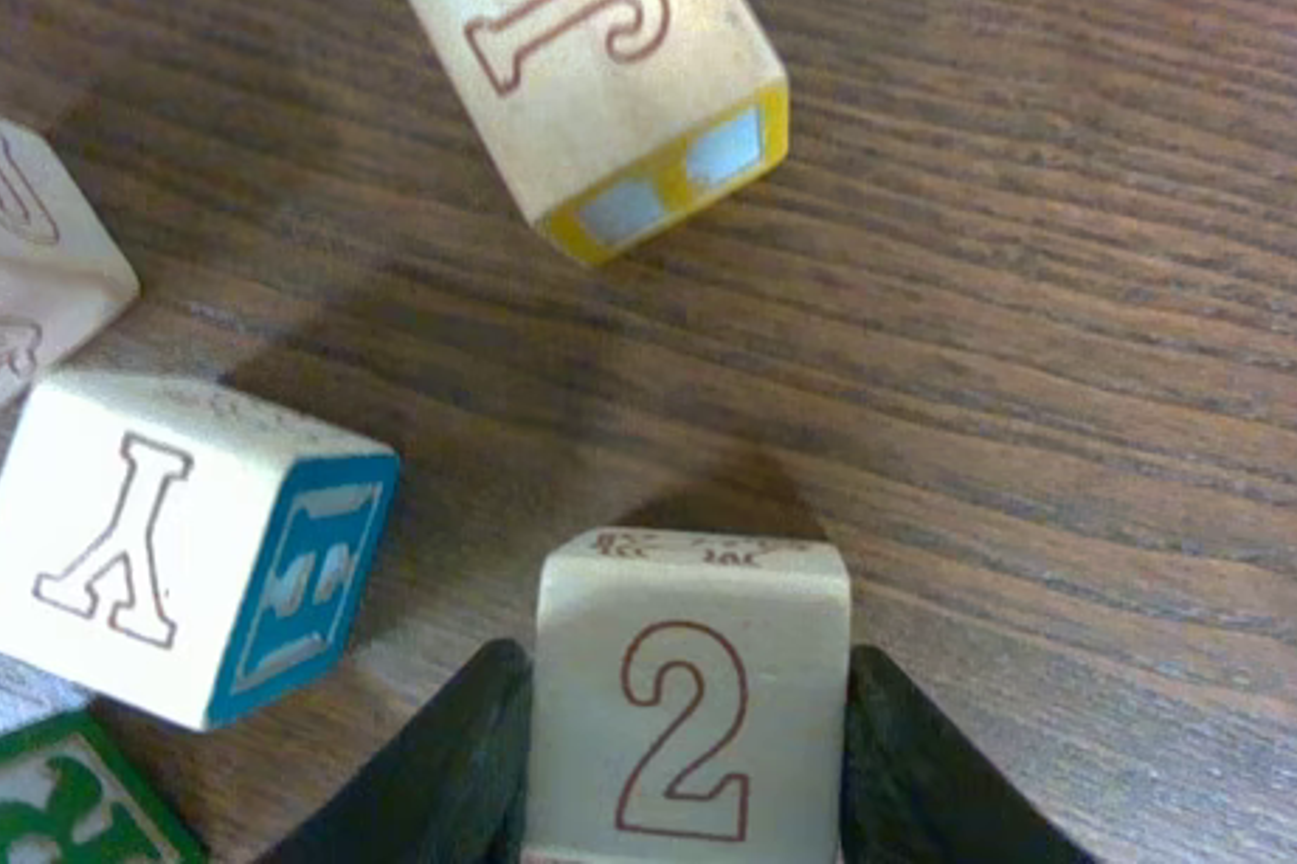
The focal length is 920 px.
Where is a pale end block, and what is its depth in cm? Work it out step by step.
Location: (690, 620)
Endpoints: (536, 693), (842, 711)
Apparent span = √((842 - 536)² + (711 - 693)²) = 307 px
True span ≈ 2.9 cm
Distance from the camera = focal length × true span / apparent span = 920 × 2.9 / 307 = 8.7 cm
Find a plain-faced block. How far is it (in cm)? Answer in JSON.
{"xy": [609, 57], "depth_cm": 9.5}
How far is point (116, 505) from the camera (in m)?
0.097
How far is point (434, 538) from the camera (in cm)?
12.5
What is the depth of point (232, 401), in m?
0.117
